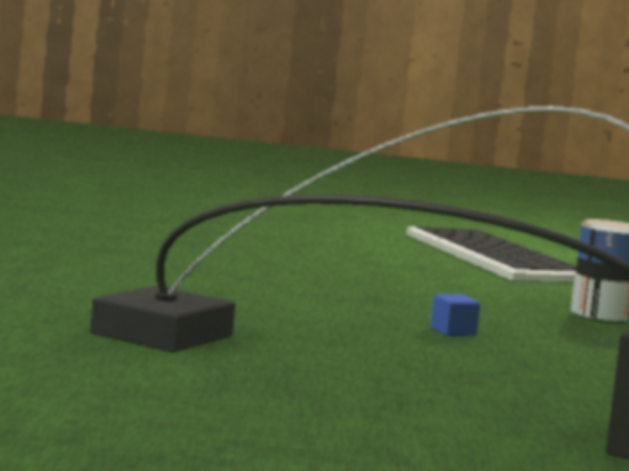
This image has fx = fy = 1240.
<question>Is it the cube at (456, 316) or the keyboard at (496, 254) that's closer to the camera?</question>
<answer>The cube.</answer>
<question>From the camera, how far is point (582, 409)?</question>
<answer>1.02 metres.</answer>
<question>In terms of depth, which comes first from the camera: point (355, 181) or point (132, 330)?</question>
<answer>Point (132, 330).</answer>
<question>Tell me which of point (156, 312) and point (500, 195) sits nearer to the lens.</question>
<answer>Point (156, 312).</answer>
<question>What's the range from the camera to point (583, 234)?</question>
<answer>1.40 metres.</answer>
